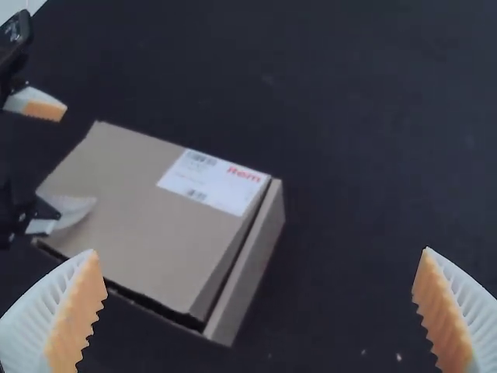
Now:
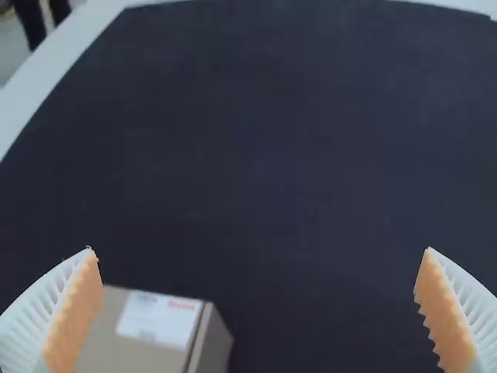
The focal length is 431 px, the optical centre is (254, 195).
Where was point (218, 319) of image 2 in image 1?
[280, 198]
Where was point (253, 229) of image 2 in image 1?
[327, 102]
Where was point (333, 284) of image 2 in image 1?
[402, 183]
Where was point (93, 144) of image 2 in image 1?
out of view
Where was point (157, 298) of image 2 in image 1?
[216, 161]
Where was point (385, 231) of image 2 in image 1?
[461, 144]
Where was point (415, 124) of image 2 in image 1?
out of view
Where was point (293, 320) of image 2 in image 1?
[354, 213]
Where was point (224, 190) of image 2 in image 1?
[301, 54]
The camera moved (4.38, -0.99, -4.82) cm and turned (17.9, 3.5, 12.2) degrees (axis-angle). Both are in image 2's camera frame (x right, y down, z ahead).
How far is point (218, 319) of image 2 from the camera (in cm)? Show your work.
Same point in image 1: (280, 198)
Lens distortion: too large to triangulate
Estimated depth ≈ 37.4 cm
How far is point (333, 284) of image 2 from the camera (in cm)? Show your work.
Same point in image 1: (402, 183)
Lens distortion: too large to triangulate
Estimated depth ≈ 44.3 cm
